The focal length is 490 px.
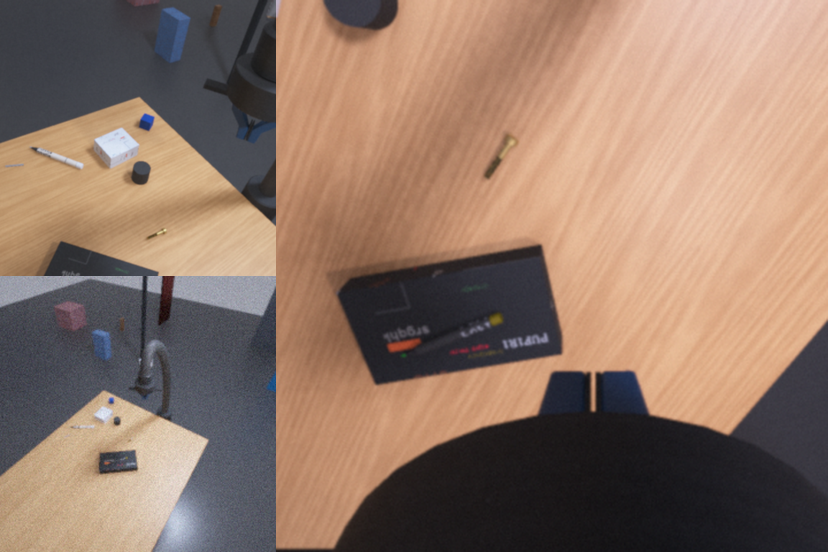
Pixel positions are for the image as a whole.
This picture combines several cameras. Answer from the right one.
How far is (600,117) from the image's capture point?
1.281 ft

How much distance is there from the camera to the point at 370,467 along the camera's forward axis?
547 mm

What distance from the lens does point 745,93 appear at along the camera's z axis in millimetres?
378

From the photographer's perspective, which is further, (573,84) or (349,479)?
(349,479)

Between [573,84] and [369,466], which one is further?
[369,466]

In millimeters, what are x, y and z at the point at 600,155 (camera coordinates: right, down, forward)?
(40, -99, 403)

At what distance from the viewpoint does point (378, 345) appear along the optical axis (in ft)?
1.461

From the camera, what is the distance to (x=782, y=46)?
1.193 ft

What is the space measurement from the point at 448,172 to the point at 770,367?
358 millimetres

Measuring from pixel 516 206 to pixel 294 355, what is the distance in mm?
266

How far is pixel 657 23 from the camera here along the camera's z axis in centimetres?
36.2

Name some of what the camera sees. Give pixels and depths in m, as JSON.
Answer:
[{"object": "bolt", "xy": [502, 154], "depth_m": 0.397}, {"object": "box", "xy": [451, 305], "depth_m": 0.427}, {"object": "pen", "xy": [455, 334], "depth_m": 0.428}]

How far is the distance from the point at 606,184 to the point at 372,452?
376mm

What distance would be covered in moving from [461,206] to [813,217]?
30.5 cm

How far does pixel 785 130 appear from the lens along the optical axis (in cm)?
38.8

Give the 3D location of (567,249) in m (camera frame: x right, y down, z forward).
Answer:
(0.014, -0.024, 0.437)

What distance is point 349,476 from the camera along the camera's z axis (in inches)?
21.75
